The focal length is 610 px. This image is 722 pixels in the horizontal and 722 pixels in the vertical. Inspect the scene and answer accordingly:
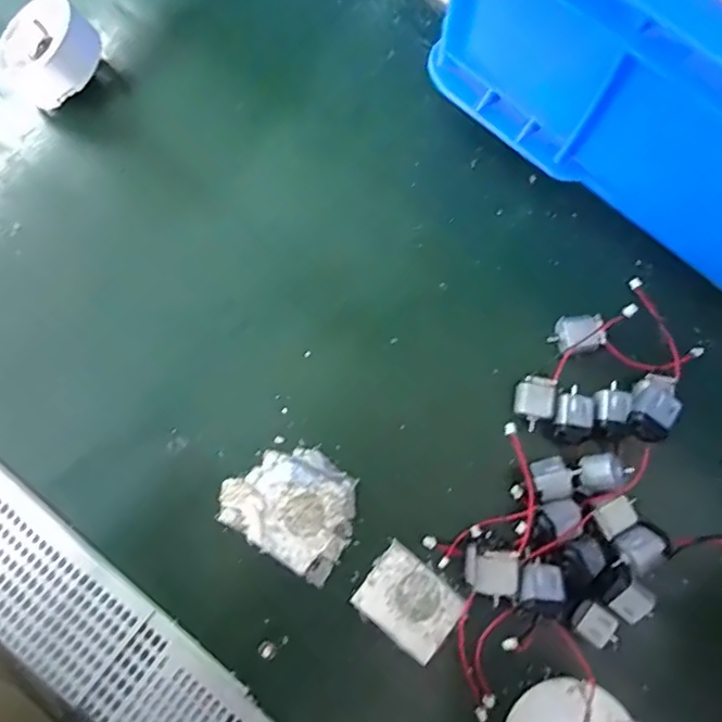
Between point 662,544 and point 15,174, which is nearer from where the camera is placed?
point 662,544

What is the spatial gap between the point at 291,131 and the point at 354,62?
0.057 m

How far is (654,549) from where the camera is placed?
0.941 feet

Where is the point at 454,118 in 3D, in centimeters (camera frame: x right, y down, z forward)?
(5.4, -14.0, 35.1)

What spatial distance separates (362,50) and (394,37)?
21mm

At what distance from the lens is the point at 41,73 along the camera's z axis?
1.082 feet

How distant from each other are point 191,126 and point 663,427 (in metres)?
0.306

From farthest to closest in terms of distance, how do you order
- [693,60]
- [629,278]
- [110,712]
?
[629,278] → [110,712] → [693,60]

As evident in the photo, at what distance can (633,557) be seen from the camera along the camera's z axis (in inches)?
11.35

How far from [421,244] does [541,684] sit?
8.95 inches

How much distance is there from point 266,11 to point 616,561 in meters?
0.365

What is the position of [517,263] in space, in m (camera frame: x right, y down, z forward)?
(0.086, -0.054, 0.336)

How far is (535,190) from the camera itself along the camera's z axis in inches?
13.50

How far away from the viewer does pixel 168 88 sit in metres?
0.365

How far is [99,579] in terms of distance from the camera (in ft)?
0.988

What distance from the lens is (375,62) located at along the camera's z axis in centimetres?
36.0

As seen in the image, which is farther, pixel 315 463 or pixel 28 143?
pixel 28 143

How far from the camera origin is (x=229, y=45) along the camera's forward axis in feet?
1.203

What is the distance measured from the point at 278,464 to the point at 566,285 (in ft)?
0.596

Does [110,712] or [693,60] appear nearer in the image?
[693,60]

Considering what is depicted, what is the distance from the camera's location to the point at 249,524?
305mm

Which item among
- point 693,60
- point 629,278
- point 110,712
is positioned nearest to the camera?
point 693,60

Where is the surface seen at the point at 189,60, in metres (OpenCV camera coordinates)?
(-0.104, -0.183, 0.367)
